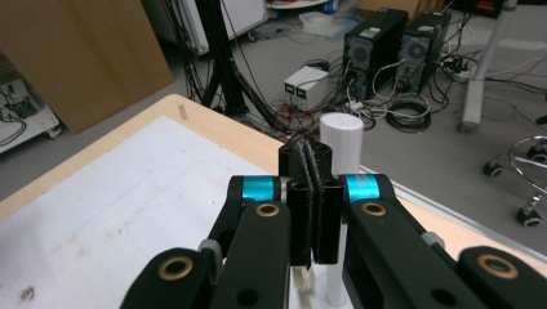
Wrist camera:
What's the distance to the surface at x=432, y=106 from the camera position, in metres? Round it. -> 1.47
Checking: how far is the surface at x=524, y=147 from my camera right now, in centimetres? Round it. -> 117
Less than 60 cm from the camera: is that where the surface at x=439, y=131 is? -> Nope
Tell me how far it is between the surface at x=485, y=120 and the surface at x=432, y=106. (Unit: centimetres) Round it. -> 24
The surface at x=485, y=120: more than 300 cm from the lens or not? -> Nope
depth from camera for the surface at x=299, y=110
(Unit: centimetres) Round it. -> 157
